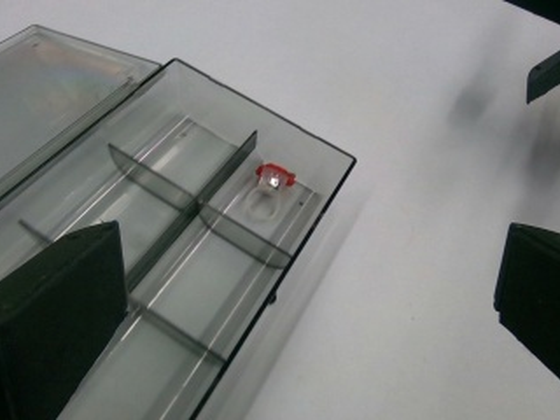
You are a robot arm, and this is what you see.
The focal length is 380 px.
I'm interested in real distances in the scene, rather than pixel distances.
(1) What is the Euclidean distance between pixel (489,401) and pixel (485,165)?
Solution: 16.5 cm
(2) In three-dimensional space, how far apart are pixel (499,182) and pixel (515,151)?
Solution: 4.0 cm
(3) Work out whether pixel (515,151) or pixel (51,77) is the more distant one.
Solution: pixel (515,151)
